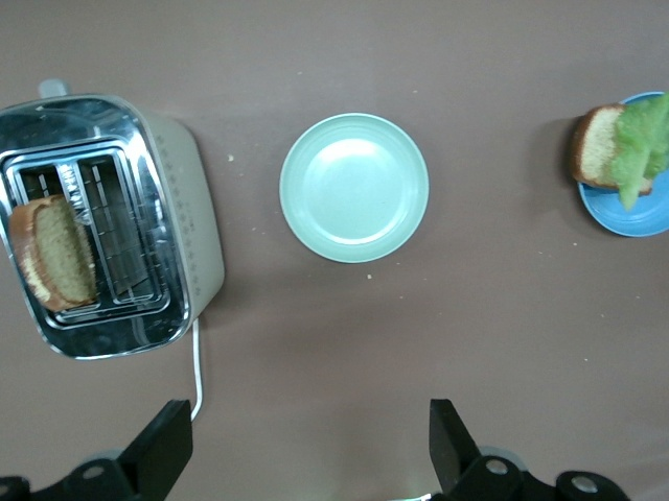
<question>how far away is the toaster near column 123, row 164 from the camera in this shot
(Unit: millimetres)</question>
<answer>367mm</answer>
<question>Straight-line distance, the toaster near column 123, row 164 to the mint-green plate near column 353, row 190, in millimetres?</question>
<answer>291mm</answer>
<question>Estimate depth: the blue plate near column 646, row 219. (Unit: millimetres)</question>
<answer>588mm</answer>
<question>Ignore everything else; how wide is the mint-green plate near column 353, row 190, in millimetres?</question>
<answer>199mm</answer>
<question>How long is the bread slice near column 49, row 242 please, in millimetres?</question>
<answer>99mm</answer>
<question>What's the camera's distance to the mint-green plate near column 353, row 190, in millimetres?</question>
<answer>561mm</answer>
